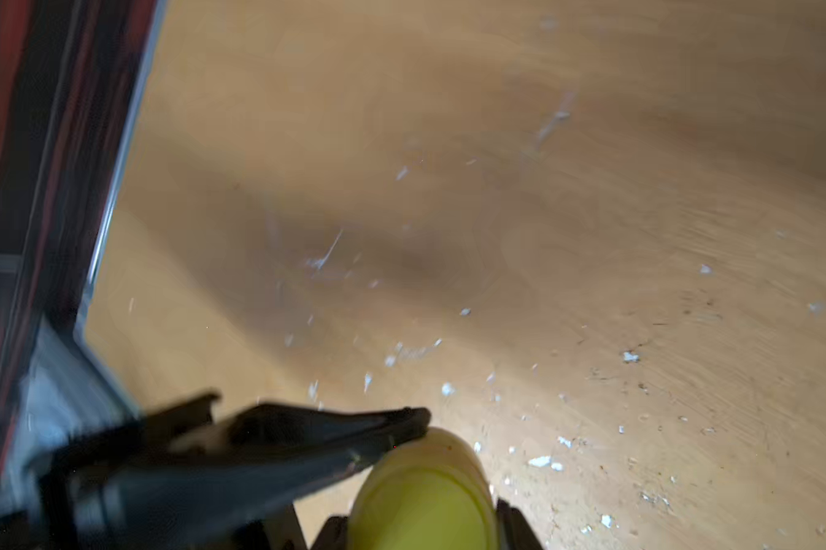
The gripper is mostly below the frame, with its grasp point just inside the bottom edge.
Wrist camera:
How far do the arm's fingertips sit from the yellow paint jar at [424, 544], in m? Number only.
0.012

